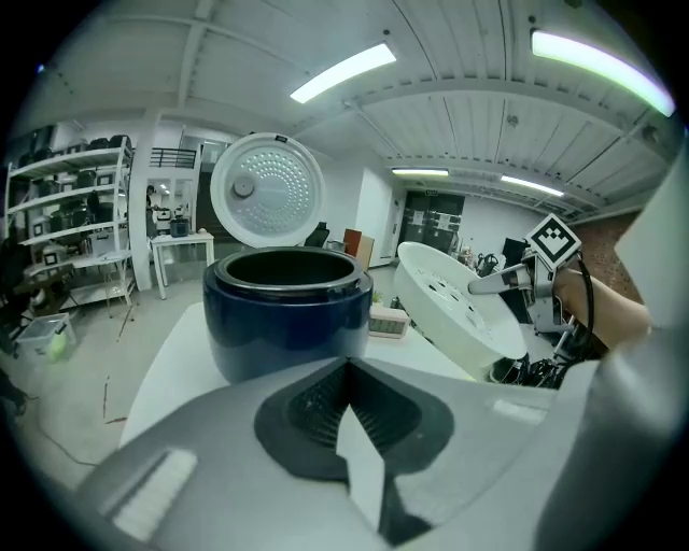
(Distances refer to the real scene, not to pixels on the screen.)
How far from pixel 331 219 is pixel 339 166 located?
1262 millimetres

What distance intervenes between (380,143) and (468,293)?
143.16 inches

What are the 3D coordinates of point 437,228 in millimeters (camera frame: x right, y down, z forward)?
(2610, -1427, 4219)

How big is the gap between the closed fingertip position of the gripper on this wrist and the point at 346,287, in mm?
90

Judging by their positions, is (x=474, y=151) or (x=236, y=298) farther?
(x=474, y=151)

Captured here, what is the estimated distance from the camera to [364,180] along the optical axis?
3132 mm

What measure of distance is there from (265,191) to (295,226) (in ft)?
0.362

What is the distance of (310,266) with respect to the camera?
1.149 ft

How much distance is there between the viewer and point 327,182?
3.606 m

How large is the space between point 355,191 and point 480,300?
3.538 m

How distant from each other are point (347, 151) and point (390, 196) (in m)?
1.584

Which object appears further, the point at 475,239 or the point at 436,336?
the point at 475,239

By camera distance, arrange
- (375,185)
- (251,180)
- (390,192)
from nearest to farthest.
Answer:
1. (251,180)
2. (375,185)
3. (390,192)

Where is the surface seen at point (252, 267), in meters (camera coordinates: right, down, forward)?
(-0.185, -0.021, 0.294)

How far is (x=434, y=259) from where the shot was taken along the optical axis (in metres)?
0.263

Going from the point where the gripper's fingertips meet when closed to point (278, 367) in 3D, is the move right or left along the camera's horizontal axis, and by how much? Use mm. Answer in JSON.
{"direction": "left", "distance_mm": 83}

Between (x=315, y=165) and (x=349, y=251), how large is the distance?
316.1 centimetres

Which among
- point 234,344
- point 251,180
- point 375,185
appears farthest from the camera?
point 375,185

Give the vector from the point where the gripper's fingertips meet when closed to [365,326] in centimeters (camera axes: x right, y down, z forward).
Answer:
(1.8, 1.3, 10.6)

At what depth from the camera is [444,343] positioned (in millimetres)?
130

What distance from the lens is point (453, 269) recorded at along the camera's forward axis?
0.874 feet

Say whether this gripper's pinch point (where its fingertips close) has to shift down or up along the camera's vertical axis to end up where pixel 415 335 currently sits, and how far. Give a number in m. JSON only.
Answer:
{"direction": "down", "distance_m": 0.130}

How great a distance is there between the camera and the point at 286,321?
0.149 meters

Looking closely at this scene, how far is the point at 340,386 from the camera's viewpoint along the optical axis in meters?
0.093

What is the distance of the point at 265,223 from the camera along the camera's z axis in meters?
0.339

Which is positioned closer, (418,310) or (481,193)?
(418,310)

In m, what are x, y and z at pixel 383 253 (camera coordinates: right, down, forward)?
(1.075, -0.720, 4.612)
